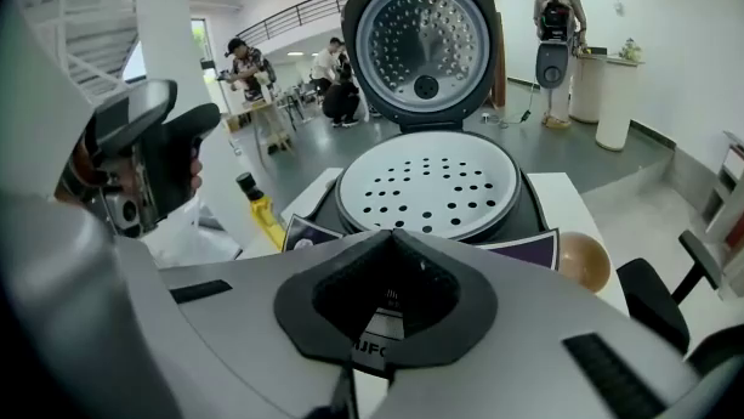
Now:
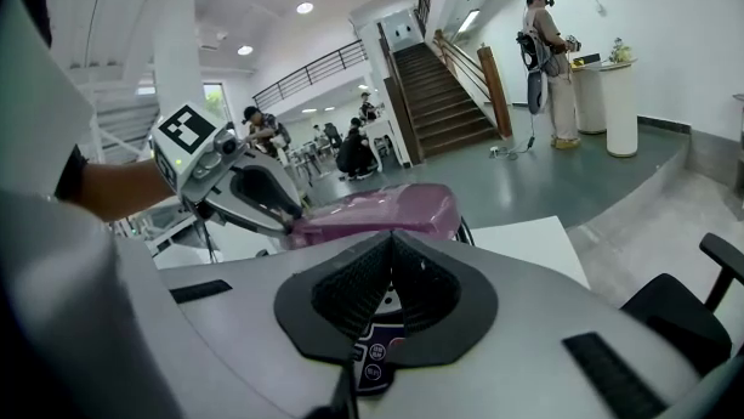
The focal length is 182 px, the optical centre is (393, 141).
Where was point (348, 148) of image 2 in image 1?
[338, 93]
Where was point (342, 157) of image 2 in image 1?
[329, 102]
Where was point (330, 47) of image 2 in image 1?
out of view
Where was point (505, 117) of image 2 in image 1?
[501, 86]
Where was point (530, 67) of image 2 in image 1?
[542, 39]
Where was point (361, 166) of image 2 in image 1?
[347, 114]
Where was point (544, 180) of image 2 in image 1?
[532, 152]
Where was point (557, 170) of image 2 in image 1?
[545, 146]
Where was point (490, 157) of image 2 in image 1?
[481, 122]
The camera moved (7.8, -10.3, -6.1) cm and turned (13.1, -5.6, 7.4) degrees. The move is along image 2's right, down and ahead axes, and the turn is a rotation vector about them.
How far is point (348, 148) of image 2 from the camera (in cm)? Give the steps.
Same point in image 1: (338, 93)
Lens distortion: small
Without the rotation = (338, 93) rotated by (-13.1, 5.6, -7.4) degrees = (355, 142)
Shift in x = 355 - 348 = 7 px, too small to triangulate
Estimated depth ≈ 290.9 cm
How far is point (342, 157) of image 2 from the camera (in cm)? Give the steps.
Same point in image 1: (329, 102)
Lens distortion: small
Without the rotation = (329, 102) rotated by (-13.1, 5.6, -7.4) degrees = (348, 152)
Shift in x = 348 - 342 = 6 px, too small to triangulate
Estimated depth ≈ 290.2 cm
